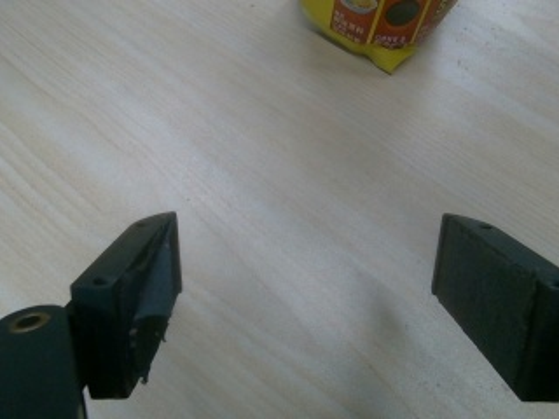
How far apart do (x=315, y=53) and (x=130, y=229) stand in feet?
0.410

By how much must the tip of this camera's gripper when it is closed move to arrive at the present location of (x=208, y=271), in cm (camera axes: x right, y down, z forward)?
(-3.0, 1.4, 1.2)

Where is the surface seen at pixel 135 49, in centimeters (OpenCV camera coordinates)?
(-6.3, -7.0, 16.4)

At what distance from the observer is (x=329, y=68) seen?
0.545 ft

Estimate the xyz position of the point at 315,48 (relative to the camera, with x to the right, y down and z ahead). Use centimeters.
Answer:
(1.6, -7.3, 17.1)

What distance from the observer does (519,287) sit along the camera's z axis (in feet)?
0.231

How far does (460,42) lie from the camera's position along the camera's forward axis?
0.179m

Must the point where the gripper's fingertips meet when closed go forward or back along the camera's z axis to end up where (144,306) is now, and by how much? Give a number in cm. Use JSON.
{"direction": "back", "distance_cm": 4.2}

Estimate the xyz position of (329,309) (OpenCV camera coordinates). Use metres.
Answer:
(0.016, 0.032, 0.122)

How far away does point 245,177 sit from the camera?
0.462ft

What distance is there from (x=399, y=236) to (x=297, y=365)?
0.056 metres

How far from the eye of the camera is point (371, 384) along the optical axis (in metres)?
0.113

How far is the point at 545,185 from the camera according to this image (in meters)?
0.148

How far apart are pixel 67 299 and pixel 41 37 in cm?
12.0

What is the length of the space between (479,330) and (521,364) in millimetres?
12

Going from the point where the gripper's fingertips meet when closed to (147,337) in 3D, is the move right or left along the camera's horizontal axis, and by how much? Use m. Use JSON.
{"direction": "left", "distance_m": 0.032}

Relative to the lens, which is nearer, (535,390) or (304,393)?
(535,390)

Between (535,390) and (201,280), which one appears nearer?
(535,390)

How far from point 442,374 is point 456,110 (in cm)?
10.5

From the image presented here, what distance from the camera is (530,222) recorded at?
0.462 feet

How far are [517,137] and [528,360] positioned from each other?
0.387 ft

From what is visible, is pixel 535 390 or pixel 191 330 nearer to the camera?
pixel 535 390

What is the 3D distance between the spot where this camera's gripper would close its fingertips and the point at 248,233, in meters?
0.026

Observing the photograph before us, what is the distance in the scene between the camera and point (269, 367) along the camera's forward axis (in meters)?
0.113

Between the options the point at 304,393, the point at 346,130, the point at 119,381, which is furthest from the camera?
the point at 346,130

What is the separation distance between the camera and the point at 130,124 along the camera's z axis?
147mm

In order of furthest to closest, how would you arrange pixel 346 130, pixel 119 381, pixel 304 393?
1. pixel 346 130
2. pixel 304 393
3. pixel 119 381
